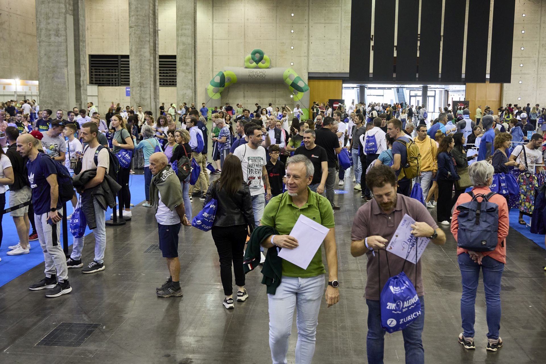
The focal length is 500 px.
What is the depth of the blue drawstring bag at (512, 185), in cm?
807.8
